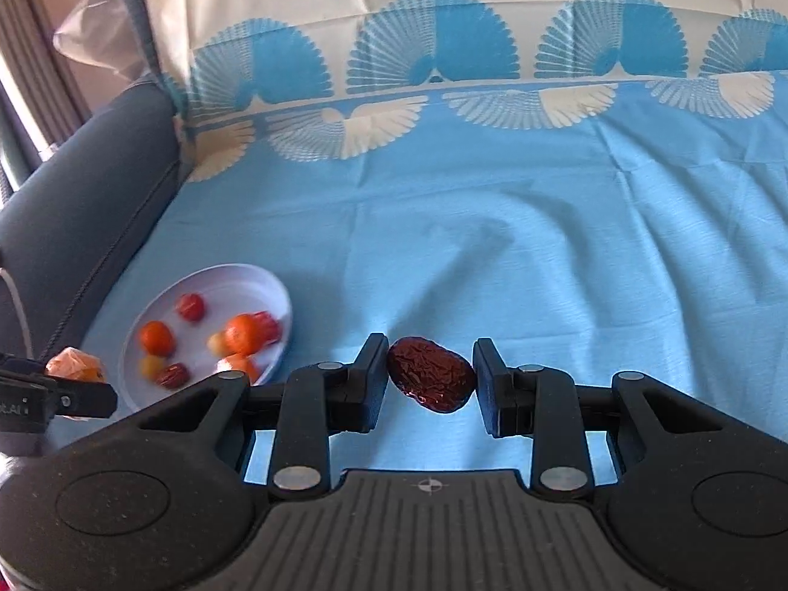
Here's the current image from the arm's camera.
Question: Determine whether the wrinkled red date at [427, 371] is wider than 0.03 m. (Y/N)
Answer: N

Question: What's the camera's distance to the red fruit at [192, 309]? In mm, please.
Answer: Its depth is about 413 mm.

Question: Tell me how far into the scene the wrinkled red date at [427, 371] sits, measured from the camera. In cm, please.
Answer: Close to 12.5 cm.

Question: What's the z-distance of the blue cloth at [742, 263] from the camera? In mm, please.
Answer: Roughly 353 mm from the viewpoint.

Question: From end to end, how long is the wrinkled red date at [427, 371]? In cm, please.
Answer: My estimate is 2.7 cm.

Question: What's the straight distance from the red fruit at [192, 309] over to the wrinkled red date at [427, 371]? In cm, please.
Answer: Roughly 37.8 cm.

